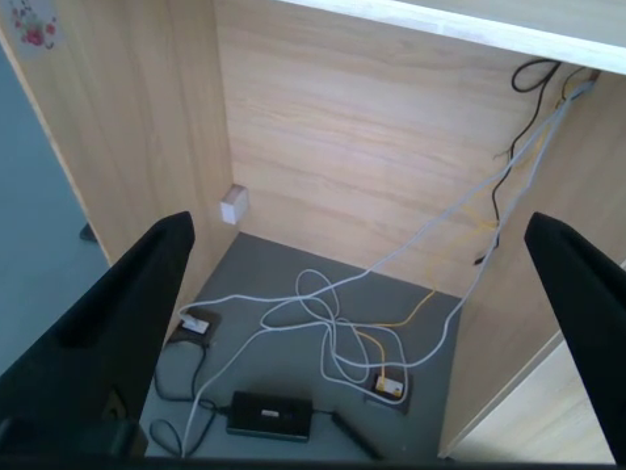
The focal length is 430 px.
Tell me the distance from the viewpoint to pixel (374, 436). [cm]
105.1 cm
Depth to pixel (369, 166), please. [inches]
41.8 in
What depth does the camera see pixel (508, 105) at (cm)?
85.3 cm
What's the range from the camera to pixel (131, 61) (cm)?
71.1 cm
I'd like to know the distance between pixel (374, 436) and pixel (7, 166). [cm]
149.2 cm
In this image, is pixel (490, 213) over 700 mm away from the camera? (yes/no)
Yes
